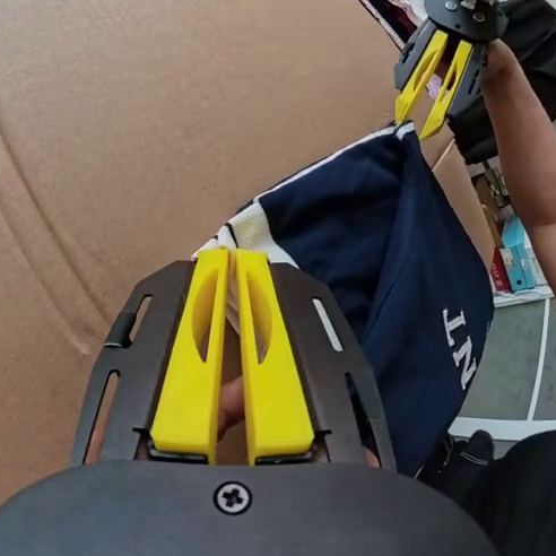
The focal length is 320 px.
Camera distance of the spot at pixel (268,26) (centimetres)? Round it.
35 cm.
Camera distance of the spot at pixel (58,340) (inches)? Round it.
7 in.
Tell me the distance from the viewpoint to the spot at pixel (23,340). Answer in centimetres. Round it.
16 cm.
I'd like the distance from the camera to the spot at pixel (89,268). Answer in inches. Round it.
7 in.
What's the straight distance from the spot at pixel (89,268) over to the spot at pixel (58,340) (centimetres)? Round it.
5 cm.
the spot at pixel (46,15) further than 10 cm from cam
Yes.
